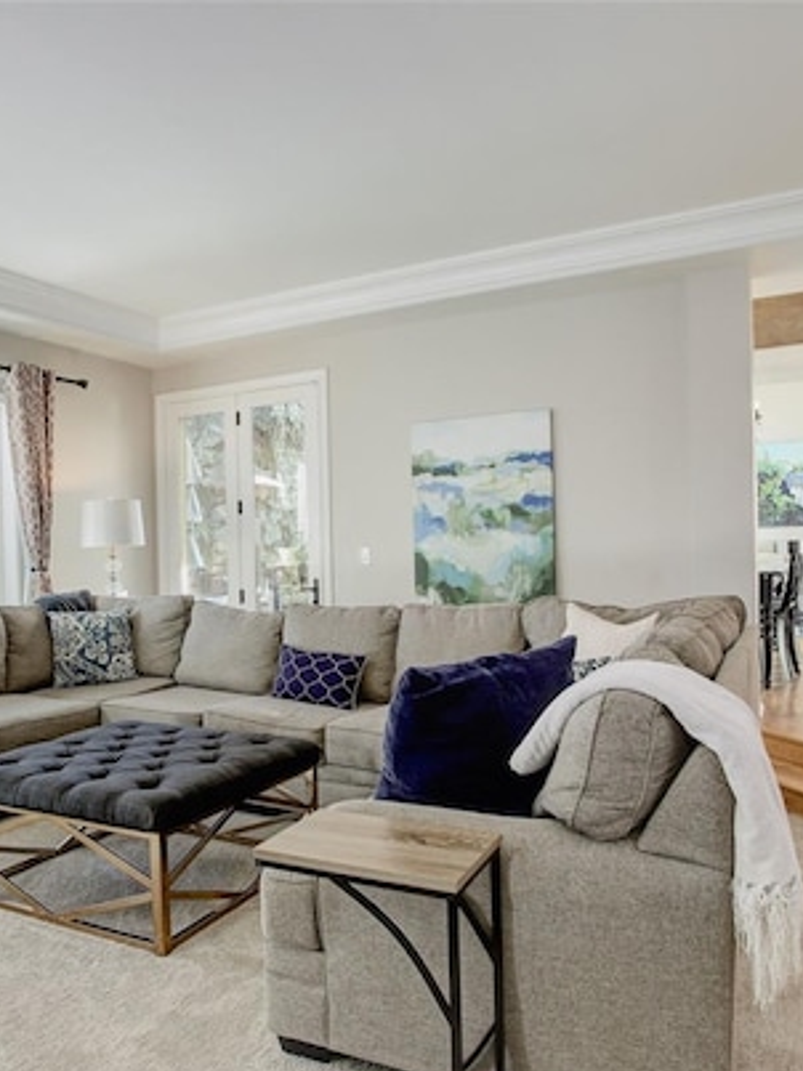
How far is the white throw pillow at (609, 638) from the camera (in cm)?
320.7
